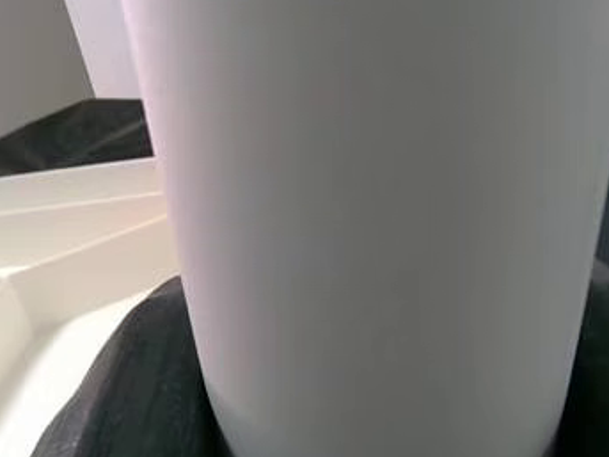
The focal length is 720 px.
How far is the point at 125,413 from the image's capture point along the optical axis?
0.061 metres

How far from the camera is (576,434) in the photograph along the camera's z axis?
2.52 inches

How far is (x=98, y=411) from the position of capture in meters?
0.062

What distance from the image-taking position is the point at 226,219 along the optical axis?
0.055m

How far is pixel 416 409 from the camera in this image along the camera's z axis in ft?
0.183

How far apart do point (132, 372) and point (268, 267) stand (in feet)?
0.066

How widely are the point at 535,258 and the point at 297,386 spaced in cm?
2.1

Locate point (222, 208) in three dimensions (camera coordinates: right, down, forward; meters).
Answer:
(-0.006, -0.001, 0.055)

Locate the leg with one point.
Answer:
(380, 157)

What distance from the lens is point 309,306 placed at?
5.4cm

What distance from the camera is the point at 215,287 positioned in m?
0.058

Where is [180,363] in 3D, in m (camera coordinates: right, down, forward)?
(-0.012, 0.013, 0.067)

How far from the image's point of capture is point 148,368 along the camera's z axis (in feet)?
0.216
